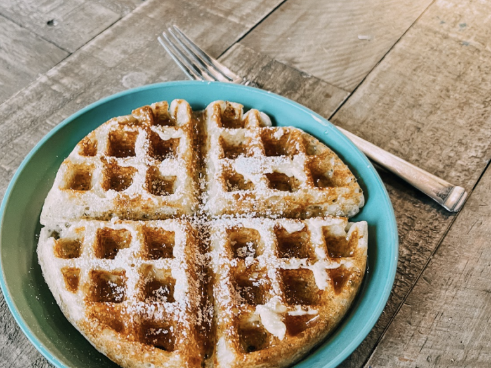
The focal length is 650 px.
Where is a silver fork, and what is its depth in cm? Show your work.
Pixel: (376, 154)
Edge pixels: (157, 38), (464, 200)
Span in the image = √((464 − 157)² + (200 − 38)²) = 347 px
Actual span ≈ 20.0 cm
Depth = focal length × actual span / span in the image = 650 × 20.0 / 347 = 37.5 cm
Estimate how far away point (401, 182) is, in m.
0.37
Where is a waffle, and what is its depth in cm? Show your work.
Pixel: (202, 242)
Edge pixels: (40, 232), (364, 256)
Span in the image = √((364 − 40)² + (256 − 232)²) = 325 px
Actual span ≈ 16.6 cm
Depth = focal length × actual span / span in the image = 650 × 16.6 / 325 = 33.2 cm
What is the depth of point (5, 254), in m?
0.32
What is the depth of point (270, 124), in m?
0.38
